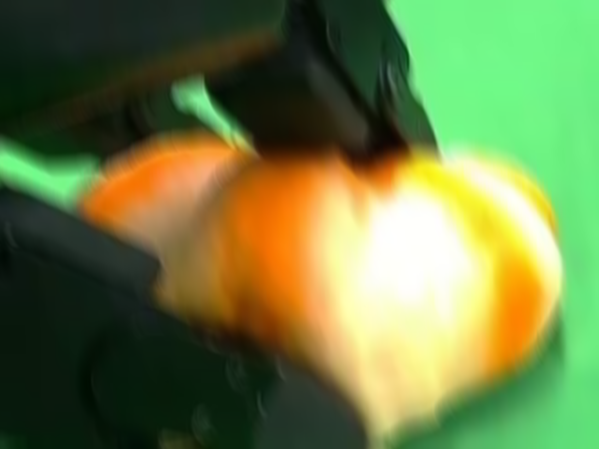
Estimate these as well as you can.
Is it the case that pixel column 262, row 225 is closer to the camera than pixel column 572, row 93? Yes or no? yes
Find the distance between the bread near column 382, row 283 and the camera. 12.2 cm
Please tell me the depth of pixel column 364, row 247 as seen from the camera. 12.2 cm
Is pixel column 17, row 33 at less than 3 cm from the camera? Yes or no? no
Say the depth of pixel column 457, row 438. 14.0 cm
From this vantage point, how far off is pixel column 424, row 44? 33.9 cm
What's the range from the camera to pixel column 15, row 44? 6.3 cm
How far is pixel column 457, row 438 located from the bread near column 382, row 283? 4.0 cm
